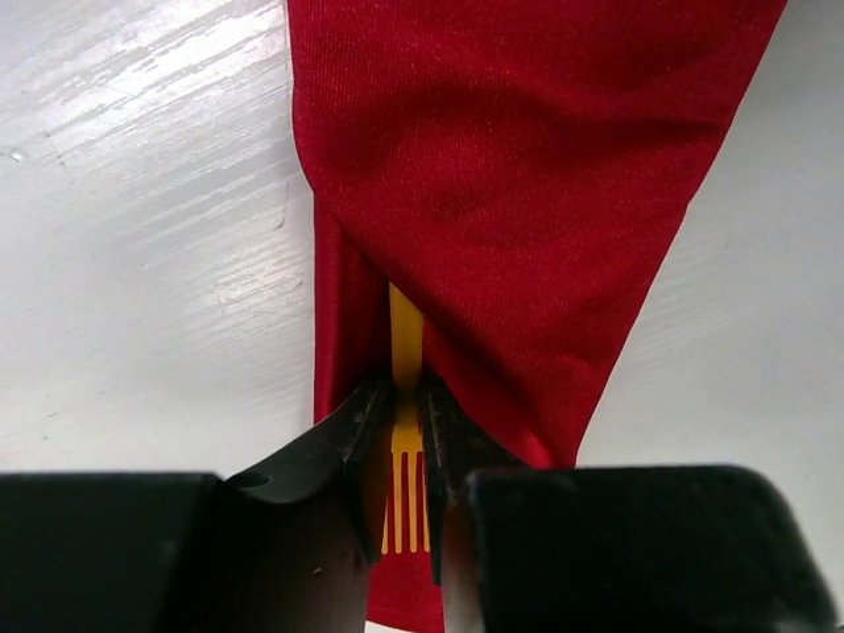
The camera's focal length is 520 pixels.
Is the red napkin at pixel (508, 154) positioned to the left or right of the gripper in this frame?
right
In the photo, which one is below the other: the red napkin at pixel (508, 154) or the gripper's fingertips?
the gripper's fingertips
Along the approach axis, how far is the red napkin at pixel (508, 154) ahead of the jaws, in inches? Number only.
0.9
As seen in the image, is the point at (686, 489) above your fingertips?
no
